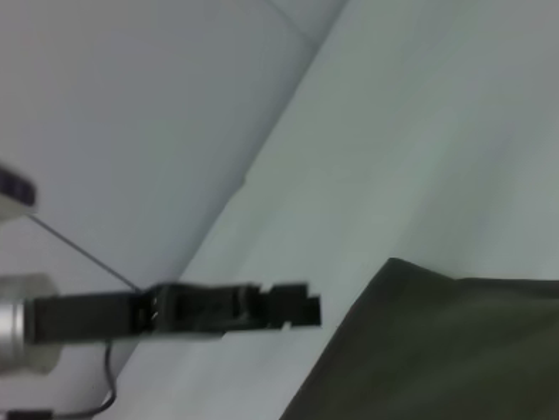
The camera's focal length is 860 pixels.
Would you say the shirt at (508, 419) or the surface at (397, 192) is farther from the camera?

surface at (397, 192)

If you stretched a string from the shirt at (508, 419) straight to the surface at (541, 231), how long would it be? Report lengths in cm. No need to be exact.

11

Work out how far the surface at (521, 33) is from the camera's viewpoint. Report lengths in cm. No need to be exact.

60

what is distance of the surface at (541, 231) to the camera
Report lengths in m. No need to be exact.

0.43

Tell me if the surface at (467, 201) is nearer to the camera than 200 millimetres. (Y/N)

N.

